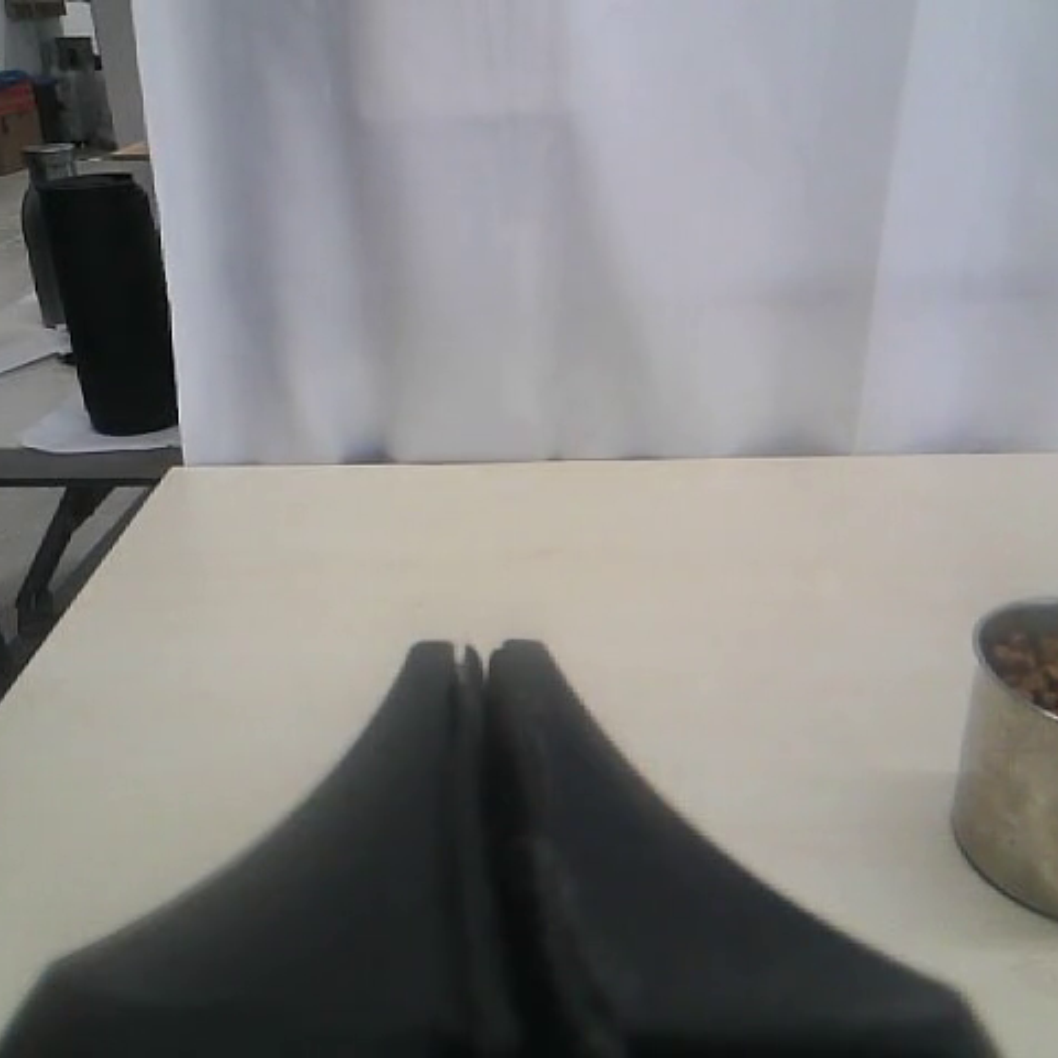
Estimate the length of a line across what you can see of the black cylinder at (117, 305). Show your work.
True span ≈ 18.0 cm
Edges: (90, 177), (144, 429)
Apparent span = √((144 - 90)² + (429 - 177)²) = 258 px
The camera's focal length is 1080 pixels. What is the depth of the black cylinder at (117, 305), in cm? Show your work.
Distance = focal length · true span / apparent span = 1080 · 18.0 / 258 = 75.3 cm
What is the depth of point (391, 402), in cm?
69.8
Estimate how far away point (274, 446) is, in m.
0.716
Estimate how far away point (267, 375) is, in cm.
69.2
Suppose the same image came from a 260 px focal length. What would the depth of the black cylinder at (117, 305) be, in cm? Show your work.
Distance = focal length · true span / apparent span = 260 · 18.0 / 258 = 18.1 cm
